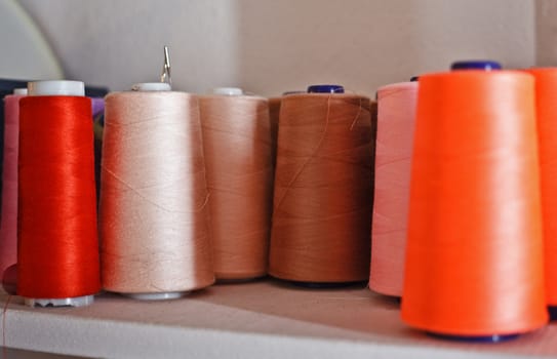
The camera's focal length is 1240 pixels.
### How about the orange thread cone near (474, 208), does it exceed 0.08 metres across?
nope

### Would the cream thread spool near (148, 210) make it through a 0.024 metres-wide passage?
nope

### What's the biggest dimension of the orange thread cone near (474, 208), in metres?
I'd guess 0.108 metres.

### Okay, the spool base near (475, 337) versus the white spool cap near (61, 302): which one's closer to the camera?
It looks like the spool base is nearer.

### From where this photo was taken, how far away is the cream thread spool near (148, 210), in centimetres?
I'd say 60.7 centimetres.

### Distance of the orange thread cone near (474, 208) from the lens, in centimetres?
I'd say 50.5 centimetres.

